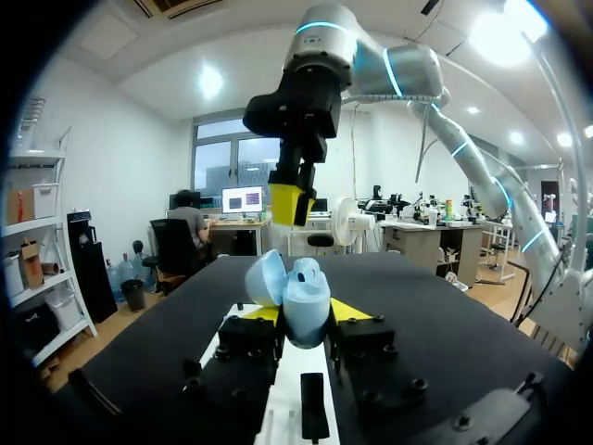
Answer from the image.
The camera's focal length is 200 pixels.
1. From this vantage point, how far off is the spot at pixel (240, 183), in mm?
2987 mm
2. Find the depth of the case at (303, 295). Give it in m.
0.103 m
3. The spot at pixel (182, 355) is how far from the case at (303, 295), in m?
0.227 m
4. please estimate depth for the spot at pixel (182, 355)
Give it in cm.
18.1 cm
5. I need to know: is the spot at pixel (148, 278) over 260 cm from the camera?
no
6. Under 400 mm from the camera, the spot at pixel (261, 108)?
yes
